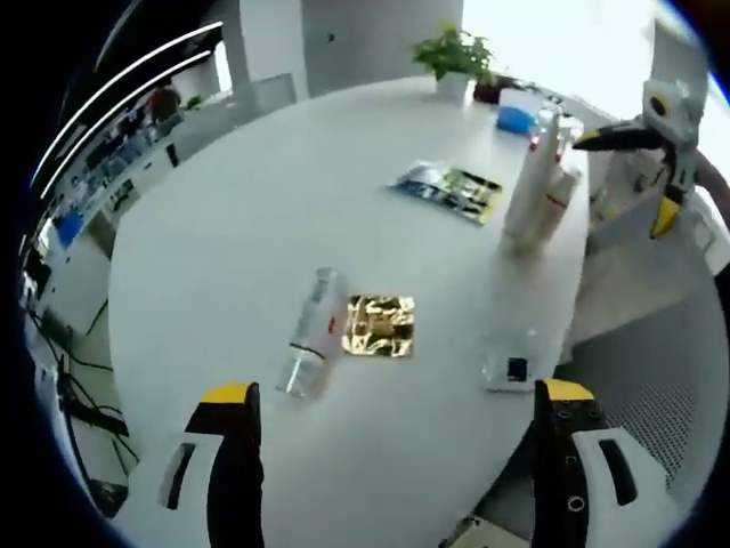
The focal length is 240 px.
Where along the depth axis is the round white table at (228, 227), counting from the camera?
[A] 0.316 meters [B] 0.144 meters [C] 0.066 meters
A

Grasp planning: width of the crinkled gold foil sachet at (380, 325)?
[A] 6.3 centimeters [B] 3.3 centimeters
A

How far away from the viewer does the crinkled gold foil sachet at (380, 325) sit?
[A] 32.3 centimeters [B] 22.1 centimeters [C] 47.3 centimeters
B

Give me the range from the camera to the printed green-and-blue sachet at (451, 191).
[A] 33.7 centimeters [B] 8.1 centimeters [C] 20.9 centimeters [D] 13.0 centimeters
A

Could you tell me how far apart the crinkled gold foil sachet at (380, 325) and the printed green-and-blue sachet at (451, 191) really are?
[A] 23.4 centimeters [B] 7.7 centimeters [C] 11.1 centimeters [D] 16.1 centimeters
A

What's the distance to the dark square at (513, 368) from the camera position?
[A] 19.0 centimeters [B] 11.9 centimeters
A

